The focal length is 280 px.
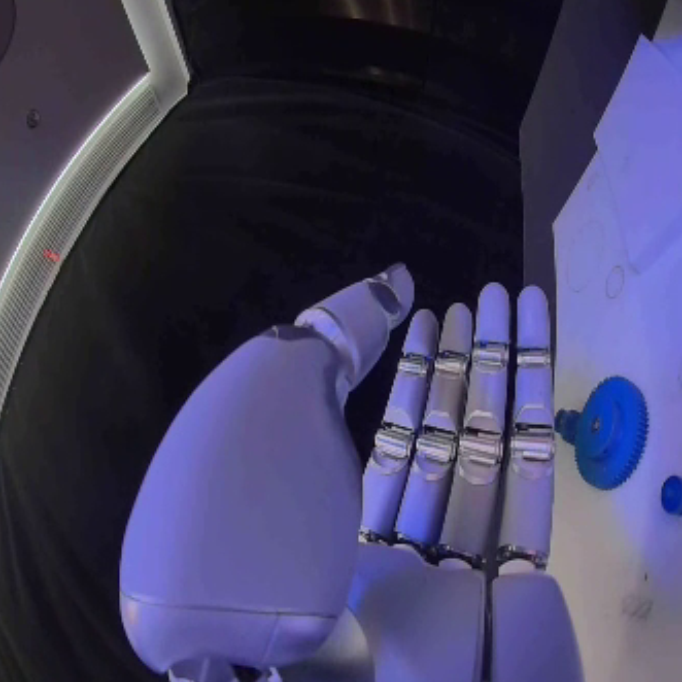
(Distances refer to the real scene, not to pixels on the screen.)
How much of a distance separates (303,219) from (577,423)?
0.703m

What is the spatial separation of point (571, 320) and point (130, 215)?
1.257 metres

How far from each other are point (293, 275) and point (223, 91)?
1052 millimetres

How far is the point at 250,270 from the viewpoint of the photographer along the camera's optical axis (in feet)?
2.259

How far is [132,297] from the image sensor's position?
0.713 m

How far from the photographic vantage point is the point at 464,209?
698mm

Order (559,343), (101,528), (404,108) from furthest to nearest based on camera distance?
(404,108)
(101,528)
(559,343)

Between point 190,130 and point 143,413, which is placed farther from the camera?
point 190,130

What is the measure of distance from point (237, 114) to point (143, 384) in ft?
3.042

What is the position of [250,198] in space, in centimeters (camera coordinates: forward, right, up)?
(78.4, -26.8, 34.7)

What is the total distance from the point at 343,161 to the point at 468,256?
0.432 metres

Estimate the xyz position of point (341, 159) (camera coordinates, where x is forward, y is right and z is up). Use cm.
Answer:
(80.0, 0.1, 44.6)

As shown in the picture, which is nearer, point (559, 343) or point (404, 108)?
point (559, 343)

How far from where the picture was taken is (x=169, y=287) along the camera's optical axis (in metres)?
0.704

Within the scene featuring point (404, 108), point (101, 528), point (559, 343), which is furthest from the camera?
point (404, 108)

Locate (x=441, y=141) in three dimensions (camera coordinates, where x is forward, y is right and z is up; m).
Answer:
(0.797, 0.323, 0.522)

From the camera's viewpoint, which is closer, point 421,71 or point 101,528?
point 101,528

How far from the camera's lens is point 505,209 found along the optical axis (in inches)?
27.24

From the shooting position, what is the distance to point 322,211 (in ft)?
2.402

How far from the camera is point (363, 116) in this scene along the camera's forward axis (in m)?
0.871

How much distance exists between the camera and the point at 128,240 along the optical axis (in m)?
0.808

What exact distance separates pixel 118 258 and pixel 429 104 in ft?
3.943

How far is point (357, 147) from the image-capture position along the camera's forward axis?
813 mm
